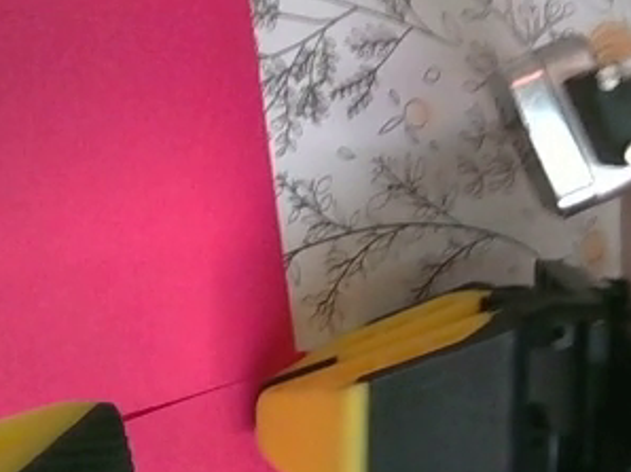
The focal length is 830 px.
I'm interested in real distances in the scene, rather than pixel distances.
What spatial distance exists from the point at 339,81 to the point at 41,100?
8.3 centimetres

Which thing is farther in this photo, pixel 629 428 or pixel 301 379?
pixel 301 379

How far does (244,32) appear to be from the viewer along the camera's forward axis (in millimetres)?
212

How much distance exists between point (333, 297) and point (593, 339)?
0.258 ft

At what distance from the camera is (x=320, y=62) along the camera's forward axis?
229 mm

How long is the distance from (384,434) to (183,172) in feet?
0.253

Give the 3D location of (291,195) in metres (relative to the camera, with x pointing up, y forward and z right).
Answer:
(0.011, 0.228, -0.006)

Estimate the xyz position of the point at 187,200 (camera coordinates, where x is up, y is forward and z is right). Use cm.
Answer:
(0.9, 20.5, -3.0)

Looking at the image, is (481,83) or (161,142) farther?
(481,83)

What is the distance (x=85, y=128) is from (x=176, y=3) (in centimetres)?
3.7

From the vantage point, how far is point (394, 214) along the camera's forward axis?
0.808 ft

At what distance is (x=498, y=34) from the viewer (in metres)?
0.263

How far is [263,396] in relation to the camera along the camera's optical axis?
0.212 metres

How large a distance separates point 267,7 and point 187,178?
0.052 m

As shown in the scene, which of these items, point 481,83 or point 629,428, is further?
point 481,83

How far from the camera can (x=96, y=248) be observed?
0.638ft

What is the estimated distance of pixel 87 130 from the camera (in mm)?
191

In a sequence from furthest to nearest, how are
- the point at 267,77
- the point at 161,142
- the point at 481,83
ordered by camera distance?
the point at 481,83
the point at 267,77
the point at 161,142

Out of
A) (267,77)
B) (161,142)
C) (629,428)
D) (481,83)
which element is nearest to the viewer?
(629,428)

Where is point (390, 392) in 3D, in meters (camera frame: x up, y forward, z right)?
(-0.034, 0.185, 0.017)

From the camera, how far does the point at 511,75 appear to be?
0.185 meters

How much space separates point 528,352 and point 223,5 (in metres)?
0.113

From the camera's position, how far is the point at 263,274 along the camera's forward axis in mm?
221
